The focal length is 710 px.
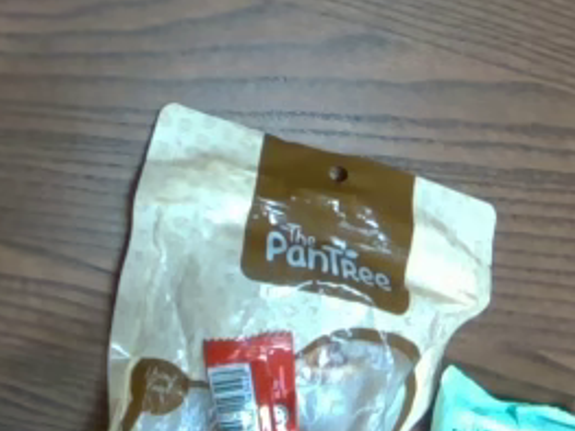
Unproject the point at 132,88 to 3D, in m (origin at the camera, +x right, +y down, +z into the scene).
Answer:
(-0.062, -0.051, 0.280)

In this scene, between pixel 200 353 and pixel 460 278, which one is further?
pixel 460 278

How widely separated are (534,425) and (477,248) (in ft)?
0.249

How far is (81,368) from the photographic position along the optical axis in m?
0.277

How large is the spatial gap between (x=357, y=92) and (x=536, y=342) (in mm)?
141

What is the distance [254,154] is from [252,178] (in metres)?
0.012

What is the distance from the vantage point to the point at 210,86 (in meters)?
0.288

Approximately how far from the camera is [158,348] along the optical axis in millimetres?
270

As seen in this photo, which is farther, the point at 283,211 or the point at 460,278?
the point at 460,278

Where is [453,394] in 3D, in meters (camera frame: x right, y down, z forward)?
(0.068, 0.074, 0.300)

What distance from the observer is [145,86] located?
0.281 meters

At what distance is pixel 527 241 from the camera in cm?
33.0

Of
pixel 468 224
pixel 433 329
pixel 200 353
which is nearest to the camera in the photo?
pixel 200 353

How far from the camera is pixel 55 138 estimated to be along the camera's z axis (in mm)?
272

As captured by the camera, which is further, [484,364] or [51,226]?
[484,364]

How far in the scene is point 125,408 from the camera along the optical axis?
0.885ft

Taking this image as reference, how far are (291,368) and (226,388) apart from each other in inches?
1.02

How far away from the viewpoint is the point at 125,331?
271 mm

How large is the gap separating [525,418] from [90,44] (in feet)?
0.766

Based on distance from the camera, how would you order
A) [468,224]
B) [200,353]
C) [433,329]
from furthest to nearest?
[468,224], [433,329], [200,353]

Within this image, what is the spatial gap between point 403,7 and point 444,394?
0.167m

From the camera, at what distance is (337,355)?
27.7 centimetres

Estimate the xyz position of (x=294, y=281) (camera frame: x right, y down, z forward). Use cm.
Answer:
(0.2, 2.4, 26.9)
